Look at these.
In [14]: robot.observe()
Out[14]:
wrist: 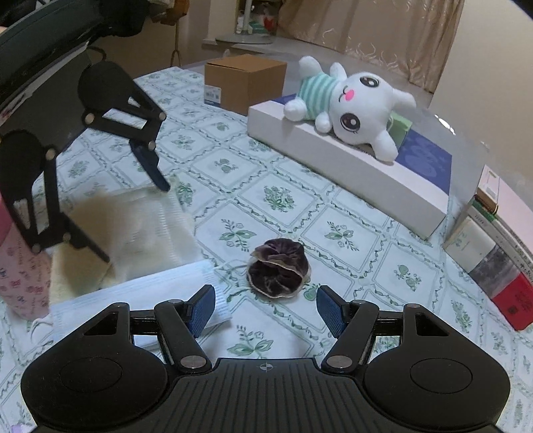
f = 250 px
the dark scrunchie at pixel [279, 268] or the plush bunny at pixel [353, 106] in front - The dark scrunchie.
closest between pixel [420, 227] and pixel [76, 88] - Pixel [76, 88].
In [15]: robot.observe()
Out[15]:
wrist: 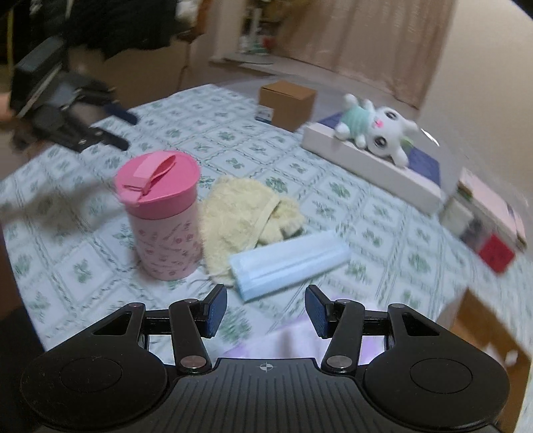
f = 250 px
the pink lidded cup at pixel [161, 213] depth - 22.3 cm.
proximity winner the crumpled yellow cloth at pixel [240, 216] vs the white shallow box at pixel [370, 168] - The crumpled yellow cloth.
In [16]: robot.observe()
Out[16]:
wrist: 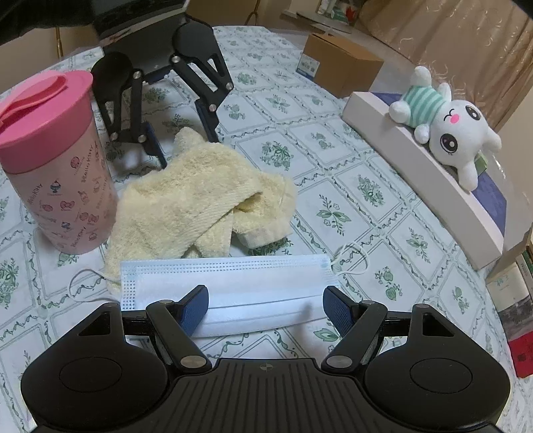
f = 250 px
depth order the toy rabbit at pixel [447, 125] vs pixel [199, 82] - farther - The toy rabbit at pixel [447, 125].
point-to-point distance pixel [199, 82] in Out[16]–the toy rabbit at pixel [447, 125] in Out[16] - 32.9 cm.
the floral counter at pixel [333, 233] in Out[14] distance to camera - 30.2 cm.
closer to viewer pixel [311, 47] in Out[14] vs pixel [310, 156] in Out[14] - Pixel [310, 156] in Out[14].
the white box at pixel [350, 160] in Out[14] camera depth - 33.2 cm.
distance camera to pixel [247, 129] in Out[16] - 30.9 cm.
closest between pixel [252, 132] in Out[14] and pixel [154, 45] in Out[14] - Pixel [252, 132] in Out[14].
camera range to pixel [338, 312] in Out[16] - 11.3 cm.
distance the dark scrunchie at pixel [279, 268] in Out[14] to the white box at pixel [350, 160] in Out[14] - 19.9 cm.
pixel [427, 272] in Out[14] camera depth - 27.5 cm.
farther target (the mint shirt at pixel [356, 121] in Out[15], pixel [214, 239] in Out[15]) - The mint shirt at pixel [356, 121] in Out[15].
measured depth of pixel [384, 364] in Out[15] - 5.0 cm.
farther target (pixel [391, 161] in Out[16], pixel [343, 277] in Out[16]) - Pixel [391, 161] in Out[16].
